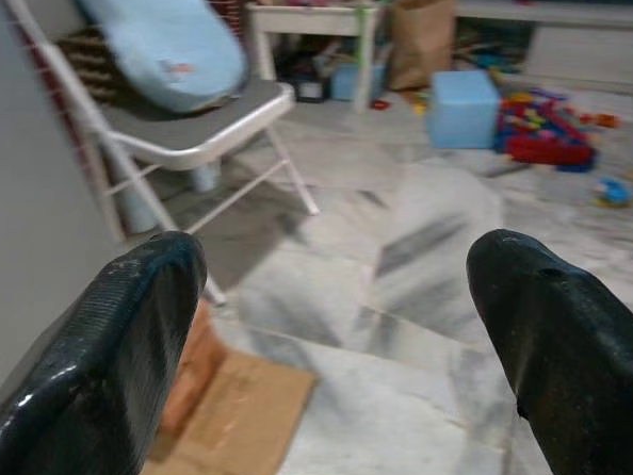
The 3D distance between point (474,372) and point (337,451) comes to 13 in.
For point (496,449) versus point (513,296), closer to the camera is point (513,296).
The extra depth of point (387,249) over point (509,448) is 15 in.
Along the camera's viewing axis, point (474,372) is 37 in out.
